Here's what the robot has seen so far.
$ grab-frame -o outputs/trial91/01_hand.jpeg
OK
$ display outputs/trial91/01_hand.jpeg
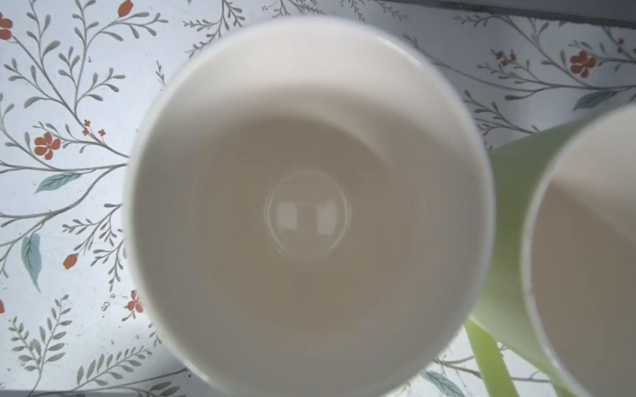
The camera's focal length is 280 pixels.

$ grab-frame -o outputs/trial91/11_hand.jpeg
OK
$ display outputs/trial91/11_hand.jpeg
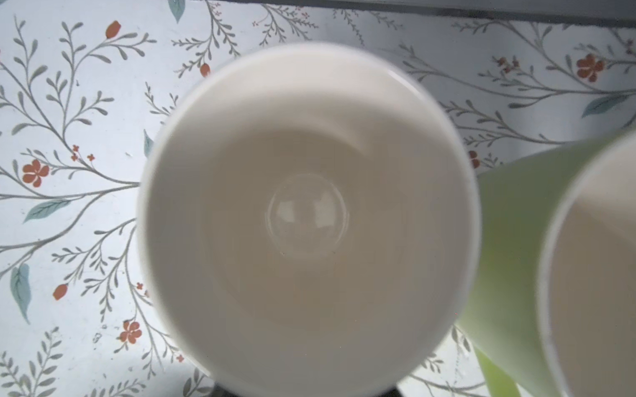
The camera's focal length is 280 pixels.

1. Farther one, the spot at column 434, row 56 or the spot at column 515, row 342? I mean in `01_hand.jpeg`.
That's the spot at column 434, row 56.
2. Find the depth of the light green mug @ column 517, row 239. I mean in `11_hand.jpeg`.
Approximately 7.6cm.
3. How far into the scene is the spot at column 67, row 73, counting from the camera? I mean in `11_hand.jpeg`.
16.3cm or so.
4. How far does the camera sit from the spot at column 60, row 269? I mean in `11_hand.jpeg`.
Estimated at 16.0cm.
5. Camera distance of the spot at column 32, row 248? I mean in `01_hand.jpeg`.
The camera is 16.6cm from the spot at column 32, row 248.
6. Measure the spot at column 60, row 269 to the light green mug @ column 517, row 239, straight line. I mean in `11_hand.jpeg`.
I get 22.3cm.
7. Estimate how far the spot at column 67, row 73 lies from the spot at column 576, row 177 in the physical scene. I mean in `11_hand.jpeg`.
Best guess: 24.0cm.
